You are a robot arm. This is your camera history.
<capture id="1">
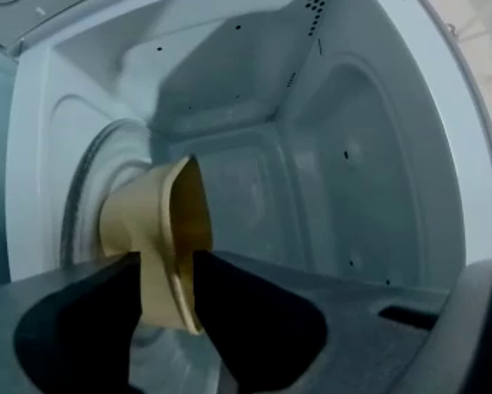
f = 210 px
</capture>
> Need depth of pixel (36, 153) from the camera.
67 mm.
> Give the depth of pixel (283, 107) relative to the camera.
279 mm.
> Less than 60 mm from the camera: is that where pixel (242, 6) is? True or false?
False.
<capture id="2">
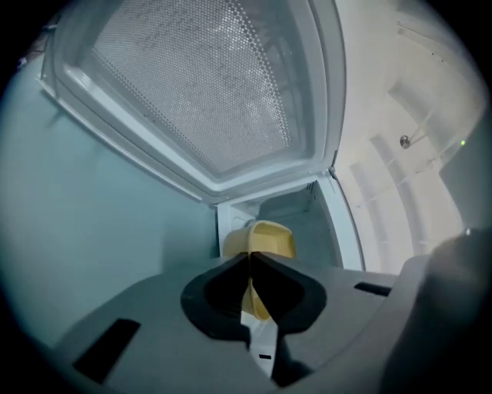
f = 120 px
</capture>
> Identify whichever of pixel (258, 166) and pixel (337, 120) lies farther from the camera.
Pixel (258, 166).
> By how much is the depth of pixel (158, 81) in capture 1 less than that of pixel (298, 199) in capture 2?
133 mm.
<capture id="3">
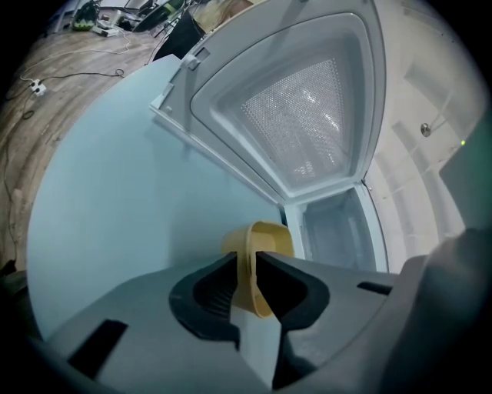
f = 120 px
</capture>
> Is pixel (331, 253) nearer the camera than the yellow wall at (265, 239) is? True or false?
False.
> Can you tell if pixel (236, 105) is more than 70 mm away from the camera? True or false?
True.
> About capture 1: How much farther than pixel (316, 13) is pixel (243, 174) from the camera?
226 mm.
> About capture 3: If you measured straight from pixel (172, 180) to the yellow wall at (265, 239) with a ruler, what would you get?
170 mm.
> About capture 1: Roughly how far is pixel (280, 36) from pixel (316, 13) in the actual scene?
33 mm.
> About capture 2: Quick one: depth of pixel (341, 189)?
156 mm.
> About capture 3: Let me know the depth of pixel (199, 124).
114 mm.
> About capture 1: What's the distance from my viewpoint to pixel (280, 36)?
137 mm.
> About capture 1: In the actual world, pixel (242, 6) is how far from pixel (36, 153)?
137 mm.
